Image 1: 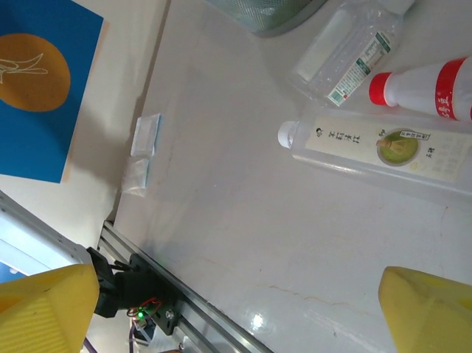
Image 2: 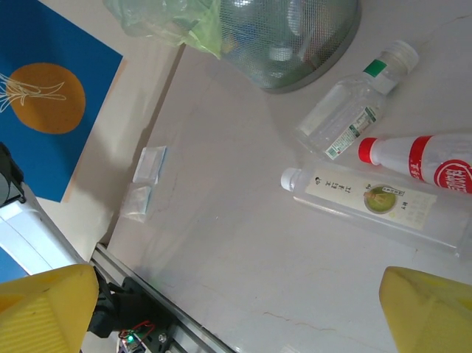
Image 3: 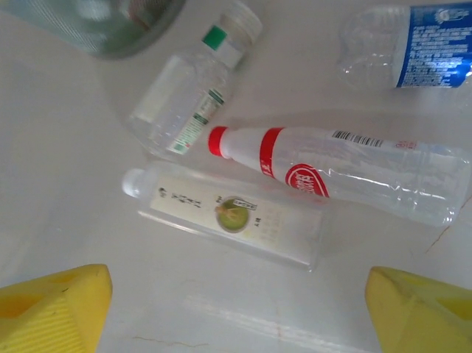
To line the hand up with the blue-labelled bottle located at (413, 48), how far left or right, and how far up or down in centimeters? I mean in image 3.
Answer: right: 11.9 centimetres, then up: 6.3 centimetres
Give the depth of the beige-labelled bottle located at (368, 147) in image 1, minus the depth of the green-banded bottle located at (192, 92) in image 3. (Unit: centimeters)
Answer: -5.0 centimetres
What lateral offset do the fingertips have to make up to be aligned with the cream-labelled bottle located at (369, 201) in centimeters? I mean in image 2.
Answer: right: 12.7 centimetres
